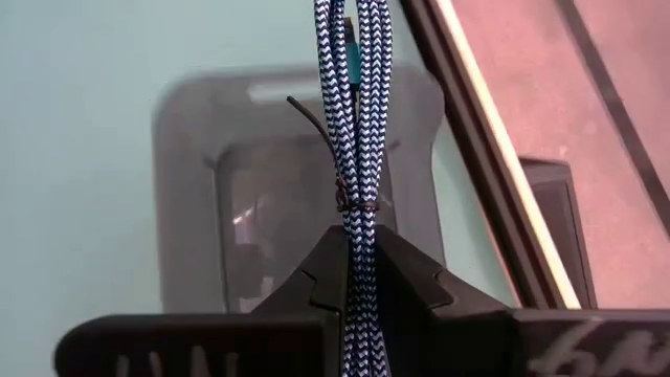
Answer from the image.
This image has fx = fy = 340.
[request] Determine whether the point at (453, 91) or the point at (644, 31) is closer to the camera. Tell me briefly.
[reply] The point at (453, 91), it seems.
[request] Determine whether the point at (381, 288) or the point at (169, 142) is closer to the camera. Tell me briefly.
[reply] The point at (381, 288), it seems.
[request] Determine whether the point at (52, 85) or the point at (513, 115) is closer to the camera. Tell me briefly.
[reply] The point at (52, 85), it seems.
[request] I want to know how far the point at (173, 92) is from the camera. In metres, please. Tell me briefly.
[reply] It's about 0.234 m away.
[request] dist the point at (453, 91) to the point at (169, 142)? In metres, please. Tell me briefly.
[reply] 0.206 m
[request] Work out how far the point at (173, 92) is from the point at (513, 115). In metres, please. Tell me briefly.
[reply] Roughly 1.212 m in a straight line.
